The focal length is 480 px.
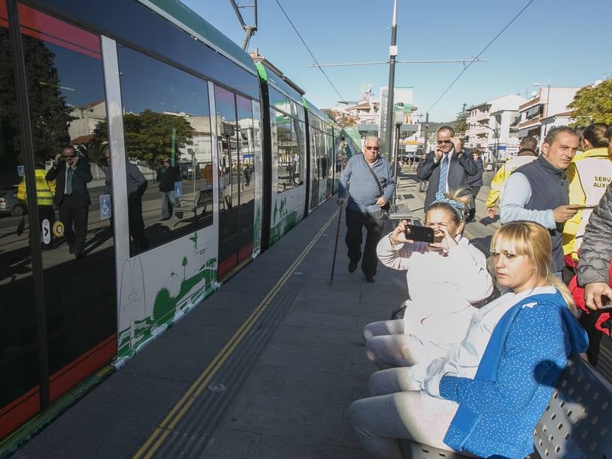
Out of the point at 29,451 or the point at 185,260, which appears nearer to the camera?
the point at 29,451

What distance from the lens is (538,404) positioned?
2150mm

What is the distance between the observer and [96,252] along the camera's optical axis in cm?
310

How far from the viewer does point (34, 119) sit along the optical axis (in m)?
2.54

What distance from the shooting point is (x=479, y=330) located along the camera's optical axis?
2.36 metres

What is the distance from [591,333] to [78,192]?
4.07 metres

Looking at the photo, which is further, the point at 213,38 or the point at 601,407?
the point at 213,38

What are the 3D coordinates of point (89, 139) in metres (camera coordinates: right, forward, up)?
(-1.45, 3.03, 0.60)

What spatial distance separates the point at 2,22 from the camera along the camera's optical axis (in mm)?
2303

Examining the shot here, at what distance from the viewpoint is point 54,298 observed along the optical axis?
8.84ft

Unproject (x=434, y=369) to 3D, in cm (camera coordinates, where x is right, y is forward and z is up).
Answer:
(64, 255, -72)

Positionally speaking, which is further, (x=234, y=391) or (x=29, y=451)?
(x=234, y=391)

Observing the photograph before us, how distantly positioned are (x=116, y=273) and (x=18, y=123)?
4.31ft

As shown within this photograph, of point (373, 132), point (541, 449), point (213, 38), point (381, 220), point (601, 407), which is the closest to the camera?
point (601, 407)

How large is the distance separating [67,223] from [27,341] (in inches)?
28.9

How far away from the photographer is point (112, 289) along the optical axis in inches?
131

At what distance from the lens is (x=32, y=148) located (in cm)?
250

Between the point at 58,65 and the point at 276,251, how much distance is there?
21.2 feet

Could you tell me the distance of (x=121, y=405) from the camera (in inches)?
132

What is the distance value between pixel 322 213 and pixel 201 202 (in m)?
10.0

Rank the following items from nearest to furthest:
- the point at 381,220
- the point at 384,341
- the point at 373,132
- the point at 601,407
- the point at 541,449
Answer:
1. the point at 601,407
2. the point at 541,449
3. the point at 384,341
4. the point at 381,220
5. the point at 373,132

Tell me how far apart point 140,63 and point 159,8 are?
26.8 inches

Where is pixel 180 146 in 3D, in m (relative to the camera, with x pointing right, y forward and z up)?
(-1.19, 4.36, 0.78)
